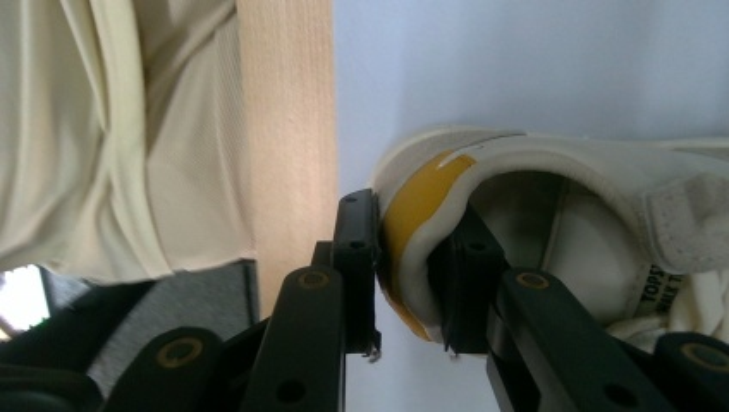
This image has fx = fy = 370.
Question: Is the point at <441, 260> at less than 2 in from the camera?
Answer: No

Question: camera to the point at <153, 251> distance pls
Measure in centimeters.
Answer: 26.4 cm

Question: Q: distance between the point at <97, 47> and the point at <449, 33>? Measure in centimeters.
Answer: 18.4 cm

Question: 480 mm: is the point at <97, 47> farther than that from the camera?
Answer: No

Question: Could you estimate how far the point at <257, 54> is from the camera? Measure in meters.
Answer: 0.156 m

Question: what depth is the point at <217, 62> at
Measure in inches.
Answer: 8.4 in

